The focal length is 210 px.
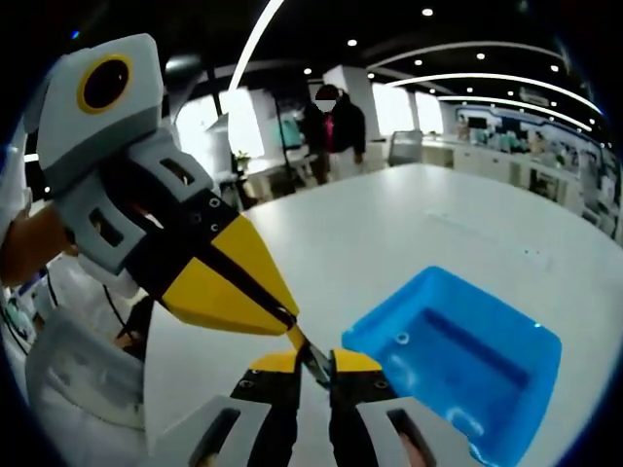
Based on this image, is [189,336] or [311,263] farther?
[311,263]

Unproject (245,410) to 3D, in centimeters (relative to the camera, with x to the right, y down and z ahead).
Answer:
(-2.2, 5.3, 4.8)

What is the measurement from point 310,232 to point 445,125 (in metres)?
5.408

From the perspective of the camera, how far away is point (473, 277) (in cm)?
22.5

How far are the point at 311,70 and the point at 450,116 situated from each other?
3.480 metres

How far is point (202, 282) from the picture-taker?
2.61 inches

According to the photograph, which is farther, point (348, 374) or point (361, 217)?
point (361, 217)

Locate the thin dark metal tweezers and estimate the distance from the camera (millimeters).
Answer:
[311, 352], 91 millimeters

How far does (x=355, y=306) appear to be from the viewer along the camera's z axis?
239mm

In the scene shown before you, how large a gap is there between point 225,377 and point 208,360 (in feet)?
0.117

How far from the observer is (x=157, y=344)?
215 millimetres

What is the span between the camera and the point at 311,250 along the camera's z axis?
1.218ft

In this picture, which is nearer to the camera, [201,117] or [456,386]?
[456,386]

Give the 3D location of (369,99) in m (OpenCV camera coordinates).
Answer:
(0.997, -2.678, 2.922)

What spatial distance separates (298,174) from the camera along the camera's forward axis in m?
2.135

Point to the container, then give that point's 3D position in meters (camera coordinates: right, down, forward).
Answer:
[403, 337], at (0.091, 0.092, 0.182)

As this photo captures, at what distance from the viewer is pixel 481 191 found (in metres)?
0.494

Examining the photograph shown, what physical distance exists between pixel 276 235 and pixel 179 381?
35.1 cm

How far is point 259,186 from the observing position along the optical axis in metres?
2.425
